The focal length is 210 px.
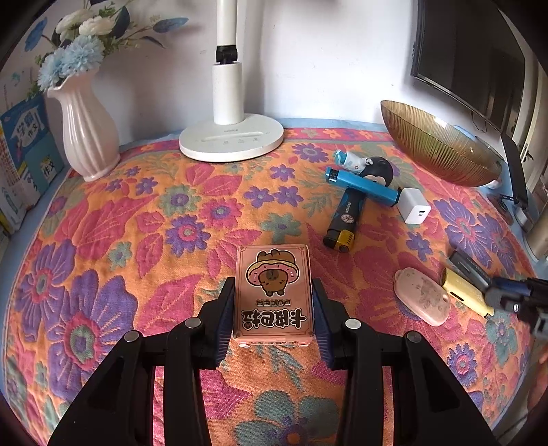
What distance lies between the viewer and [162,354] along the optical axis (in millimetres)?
63

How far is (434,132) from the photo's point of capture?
334 millimetres

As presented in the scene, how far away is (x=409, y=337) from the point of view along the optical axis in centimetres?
6.2

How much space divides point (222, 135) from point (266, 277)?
9.09 inches

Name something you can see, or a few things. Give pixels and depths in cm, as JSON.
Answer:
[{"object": "flowered cloth", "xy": [103, 240], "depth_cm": 15.2}, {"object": "pink poker card box", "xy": [274, 292], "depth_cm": 10.3}, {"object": "amber bowl", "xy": [442, 144], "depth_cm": 18.8}]

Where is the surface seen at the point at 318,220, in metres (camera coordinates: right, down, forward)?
(0.041, -0.007, 0.180)

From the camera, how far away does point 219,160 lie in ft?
0.777

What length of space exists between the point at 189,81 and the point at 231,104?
0.117m

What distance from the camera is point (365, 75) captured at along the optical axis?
0.339 metres

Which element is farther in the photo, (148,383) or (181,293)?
(181,293)

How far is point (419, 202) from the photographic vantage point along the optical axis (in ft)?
0.550

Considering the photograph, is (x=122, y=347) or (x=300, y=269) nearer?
(x=122, y=347)

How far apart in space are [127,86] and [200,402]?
447 millimetres

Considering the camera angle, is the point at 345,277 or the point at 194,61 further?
the point at 194,61

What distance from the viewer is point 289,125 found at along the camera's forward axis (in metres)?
0.326

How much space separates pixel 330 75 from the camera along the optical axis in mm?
335

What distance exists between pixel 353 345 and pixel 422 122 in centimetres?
50.1

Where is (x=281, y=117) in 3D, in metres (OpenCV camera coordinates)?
(0.020, -0.229, 0.392)
